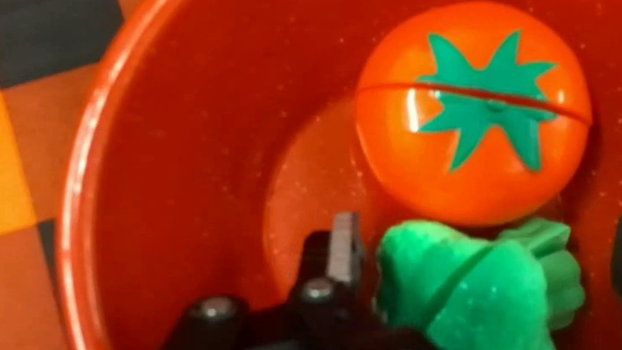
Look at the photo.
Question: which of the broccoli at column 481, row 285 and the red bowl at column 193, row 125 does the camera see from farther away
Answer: the red bowl

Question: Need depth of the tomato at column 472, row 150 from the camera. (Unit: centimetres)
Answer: That's 14.0 centimetres.

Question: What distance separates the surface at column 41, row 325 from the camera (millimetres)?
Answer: Approximately 183 millimetres.

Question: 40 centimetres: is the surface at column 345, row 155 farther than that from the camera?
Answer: No.

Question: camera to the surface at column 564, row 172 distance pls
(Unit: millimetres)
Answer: 145 millimetres from the camera.

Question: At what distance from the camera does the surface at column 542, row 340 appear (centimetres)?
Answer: 12.5 centimetres.

